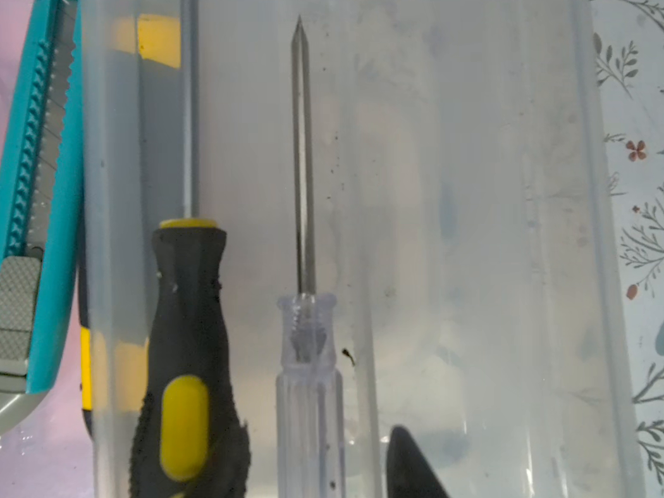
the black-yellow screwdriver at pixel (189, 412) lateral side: Left
